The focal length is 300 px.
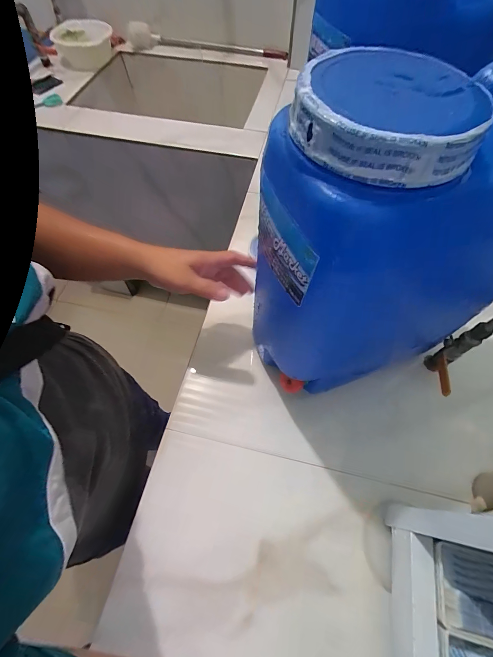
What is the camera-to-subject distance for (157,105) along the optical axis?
4.195 feet

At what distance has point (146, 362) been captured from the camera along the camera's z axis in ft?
4.278

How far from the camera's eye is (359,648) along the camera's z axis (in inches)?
14.00

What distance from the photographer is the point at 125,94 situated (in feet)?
4.074

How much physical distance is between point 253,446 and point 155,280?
0.296 metres

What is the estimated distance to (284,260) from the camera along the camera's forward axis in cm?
25.9

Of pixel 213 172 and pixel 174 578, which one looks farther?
pixel 213 172

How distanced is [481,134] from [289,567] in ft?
1.625

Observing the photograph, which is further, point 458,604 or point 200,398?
point 200,398

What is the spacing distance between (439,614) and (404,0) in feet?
2.556

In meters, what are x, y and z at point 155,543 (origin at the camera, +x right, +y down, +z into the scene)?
(-0.127, 0.297, 0.415)

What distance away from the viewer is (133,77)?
120.2 cm

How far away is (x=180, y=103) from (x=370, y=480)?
57.13 inches

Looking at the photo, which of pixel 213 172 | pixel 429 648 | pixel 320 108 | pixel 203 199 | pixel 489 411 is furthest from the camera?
pixel 203 199

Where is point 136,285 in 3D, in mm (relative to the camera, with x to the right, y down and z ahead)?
(-602, -233, 1643)

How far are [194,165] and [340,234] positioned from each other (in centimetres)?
84.5

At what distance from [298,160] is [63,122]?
1.057 meters

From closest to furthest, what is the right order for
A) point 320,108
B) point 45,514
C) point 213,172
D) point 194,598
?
point 320,108
point 45,514
point 194,598
point 213,172

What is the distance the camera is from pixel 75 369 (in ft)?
1.189

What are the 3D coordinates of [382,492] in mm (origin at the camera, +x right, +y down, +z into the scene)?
(198, 240, 438)

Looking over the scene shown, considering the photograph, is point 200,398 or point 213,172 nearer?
point 200,398

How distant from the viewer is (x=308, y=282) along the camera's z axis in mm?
241

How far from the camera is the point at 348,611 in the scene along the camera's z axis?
1.239 ft
